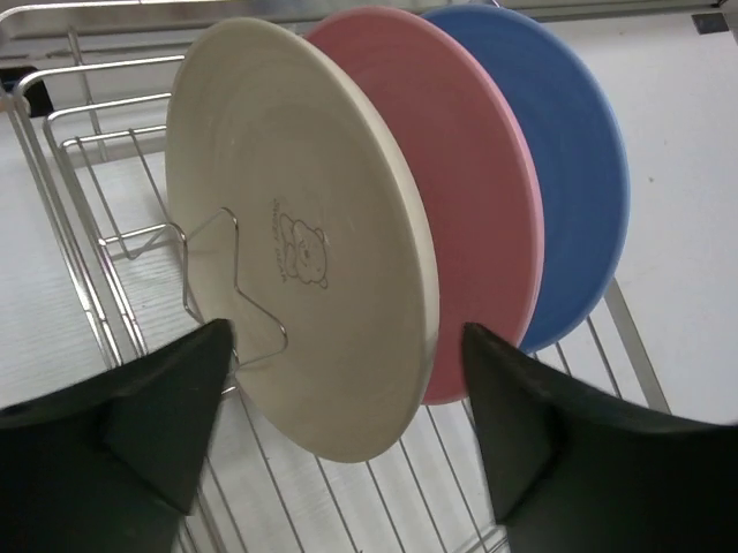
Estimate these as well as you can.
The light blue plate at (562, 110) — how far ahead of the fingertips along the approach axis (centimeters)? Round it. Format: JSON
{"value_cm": 11}
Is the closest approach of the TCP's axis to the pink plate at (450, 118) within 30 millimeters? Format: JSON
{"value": false}
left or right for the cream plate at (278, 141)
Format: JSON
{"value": "left"}
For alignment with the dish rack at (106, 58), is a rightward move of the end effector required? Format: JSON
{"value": false}
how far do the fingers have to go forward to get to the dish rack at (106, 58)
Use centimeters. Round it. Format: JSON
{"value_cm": 23}
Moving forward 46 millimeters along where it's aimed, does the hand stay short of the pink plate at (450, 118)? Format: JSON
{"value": true}
